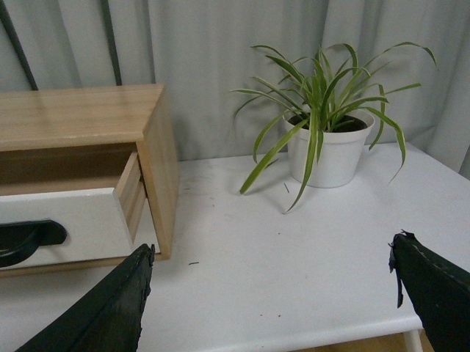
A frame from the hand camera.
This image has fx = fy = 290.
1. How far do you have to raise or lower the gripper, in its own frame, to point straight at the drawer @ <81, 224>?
10.2 cm down
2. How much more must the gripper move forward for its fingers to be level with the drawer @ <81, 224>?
13.7 cm
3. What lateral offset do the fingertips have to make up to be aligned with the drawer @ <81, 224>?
15.2 cm left
